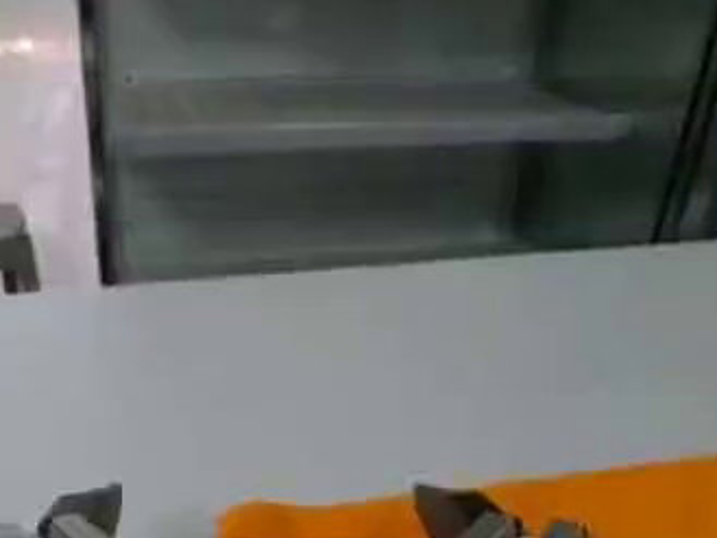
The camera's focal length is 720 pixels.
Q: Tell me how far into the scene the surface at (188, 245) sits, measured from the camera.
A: 1.53m
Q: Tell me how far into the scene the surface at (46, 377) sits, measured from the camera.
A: 0.34m
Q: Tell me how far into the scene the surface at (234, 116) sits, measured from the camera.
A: 1.21m
